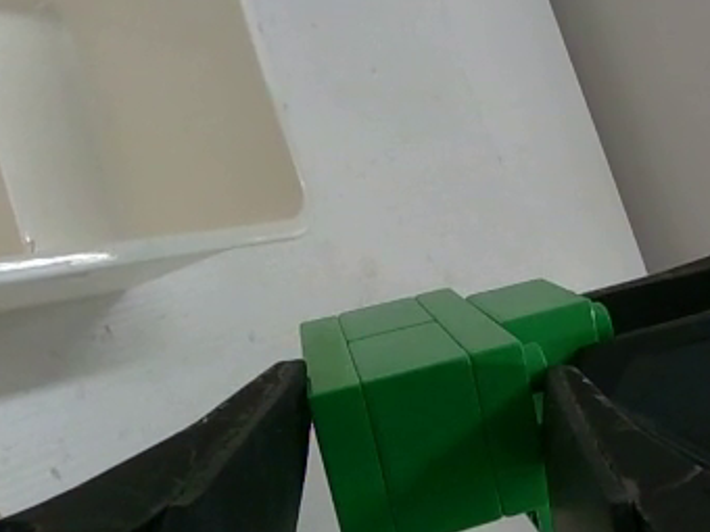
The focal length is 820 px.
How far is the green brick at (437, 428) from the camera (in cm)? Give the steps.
True size ≈ 1.9 cm
Endpoints: (375, 444), (481, 417)
Size in the image = sqrt((481 - 375)^2 + (444 - 417)^2) = 109 px
Depth = focal length * true size / size in the image = 820 * 1.9 / 109 = 14.3 cm
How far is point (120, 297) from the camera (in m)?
0.319
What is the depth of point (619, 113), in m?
0.750
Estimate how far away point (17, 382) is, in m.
0.281
